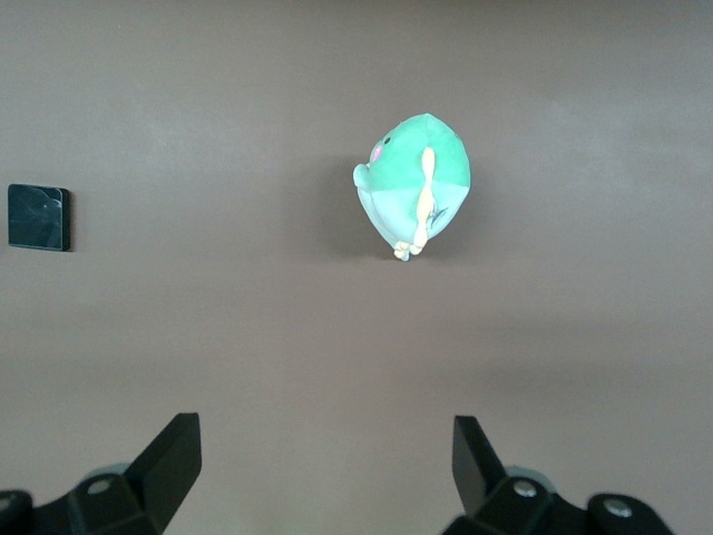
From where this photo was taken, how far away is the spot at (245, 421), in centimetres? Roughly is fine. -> ~63 centimetres
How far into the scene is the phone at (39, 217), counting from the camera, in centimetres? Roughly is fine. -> ~57 centimetres
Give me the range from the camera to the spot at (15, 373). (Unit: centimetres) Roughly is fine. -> ~61 centimetres
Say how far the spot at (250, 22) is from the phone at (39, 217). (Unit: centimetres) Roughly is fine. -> ~38 centimetres
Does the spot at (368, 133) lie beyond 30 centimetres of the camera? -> yes
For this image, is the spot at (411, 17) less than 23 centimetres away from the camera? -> no
